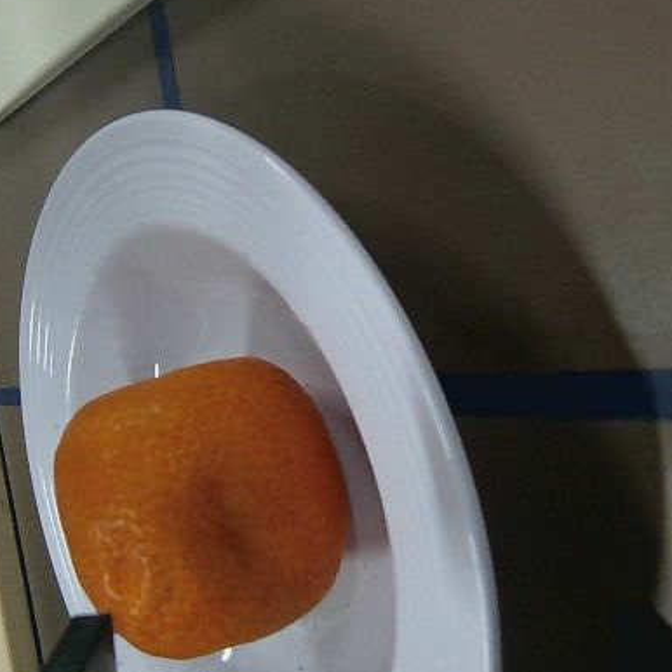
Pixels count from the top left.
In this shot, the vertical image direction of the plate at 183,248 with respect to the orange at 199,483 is up.
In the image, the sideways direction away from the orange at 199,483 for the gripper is right.
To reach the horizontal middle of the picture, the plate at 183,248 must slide right.
